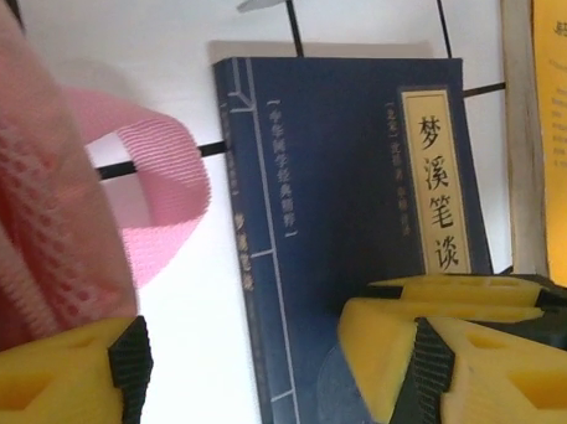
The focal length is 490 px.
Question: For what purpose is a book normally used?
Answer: A book is normally used for reading.

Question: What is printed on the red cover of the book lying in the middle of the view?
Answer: The cover is dark blue, not red.

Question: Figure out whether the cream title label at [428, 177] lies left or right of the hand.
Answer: Right.

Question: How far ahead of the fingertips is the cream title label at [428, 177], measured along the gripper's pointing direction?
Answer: Approx. 0.124 meters.

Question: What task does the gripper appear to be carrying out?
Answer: The gripper appears to be positioned to pick up or handle an item on the white tiled surface.

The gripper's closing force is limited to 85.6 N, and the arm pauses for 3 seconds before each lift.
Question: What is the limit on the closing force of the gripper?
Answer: 85.6 N

